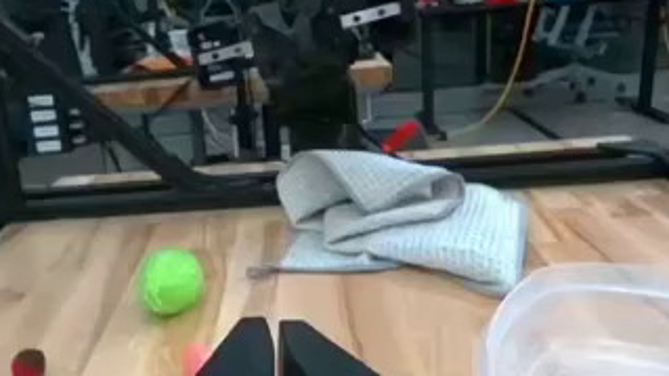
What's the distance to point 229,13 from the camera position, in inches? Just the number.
24.2

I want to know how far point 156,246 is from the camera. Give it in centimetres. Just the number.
65.5

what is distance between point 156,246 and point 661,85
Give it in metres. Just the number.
4.297

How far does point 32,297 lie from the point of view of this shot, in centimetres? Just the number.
55.2

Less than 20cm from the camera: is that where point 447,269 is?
No

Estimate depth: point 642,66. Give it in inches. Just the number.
160.1

